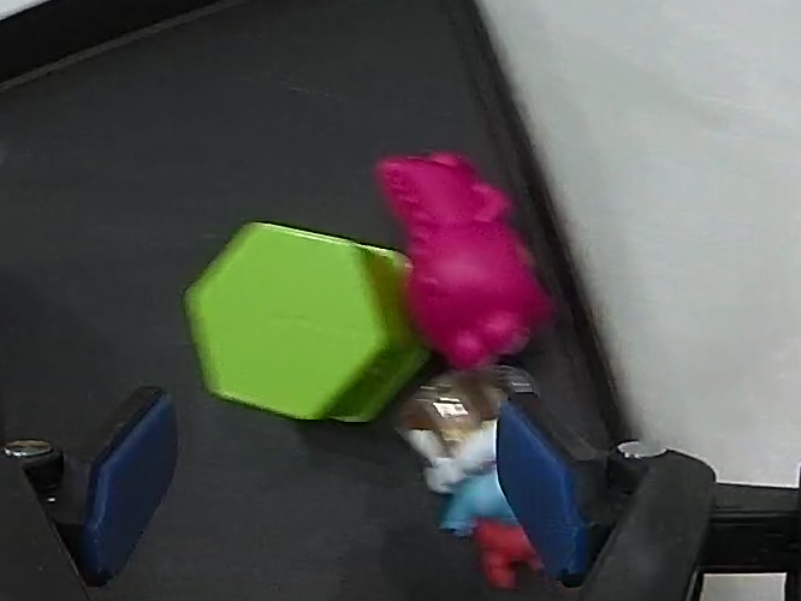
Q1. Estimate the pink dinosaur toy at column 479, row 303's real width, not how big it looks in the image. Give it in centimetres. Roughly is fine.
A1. 3 centimetres

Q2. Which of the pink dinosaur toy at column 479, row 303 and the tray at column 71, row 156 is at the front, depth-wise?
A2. The pink dinosaur toy

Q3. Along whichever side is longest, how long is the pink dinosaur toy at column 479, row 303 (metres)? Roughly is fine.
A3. 0.06 metres

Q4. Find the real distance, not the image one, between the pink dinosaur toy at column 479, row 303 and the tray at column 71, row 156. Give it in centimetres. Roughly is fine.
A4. 16 centimetres

